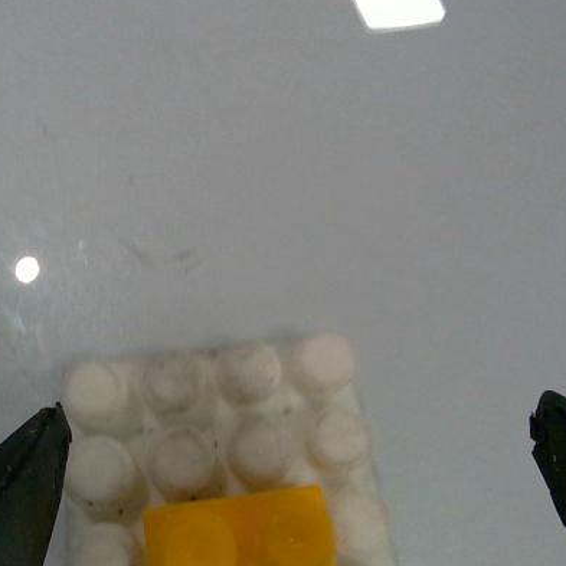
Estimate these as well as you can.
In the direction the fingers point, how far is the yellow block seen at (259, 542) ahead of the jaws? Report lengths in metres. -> 0.034 m
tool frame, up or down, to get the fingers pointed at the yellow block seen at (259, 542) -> down
